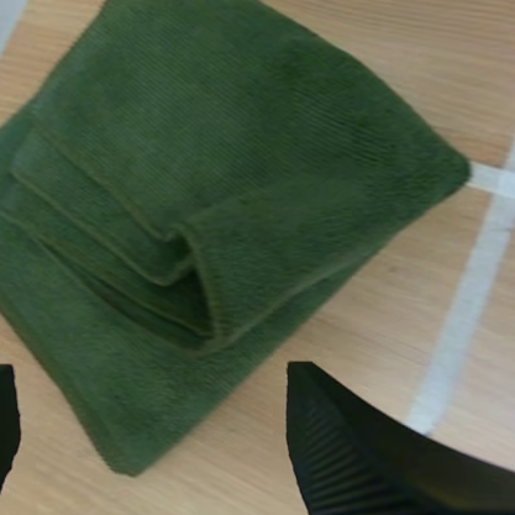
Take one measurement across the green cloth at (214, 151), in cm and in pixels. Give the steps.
Physical size ≈ 20.9 cm
Opposite edges: (17, 330), (331, 45)
Size in the image = √((331 - 17)² + (330 - 45)²) = 424 px
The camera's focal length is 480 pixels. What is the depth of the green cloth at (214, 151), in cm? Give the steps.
Depth = focal length · physical size / size in the image = 480 · 20.9 / 424 = 23.7 cm
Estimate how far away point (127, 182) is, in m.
0.239
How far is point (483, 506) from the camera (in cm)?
5.3
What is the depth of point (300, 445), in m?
0.105
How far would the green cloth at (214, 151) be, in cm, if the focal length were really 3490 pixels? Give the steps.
Depth = focal length · physical size / size in the image = 3490 · 20.9 / 424 = 172.0 cm
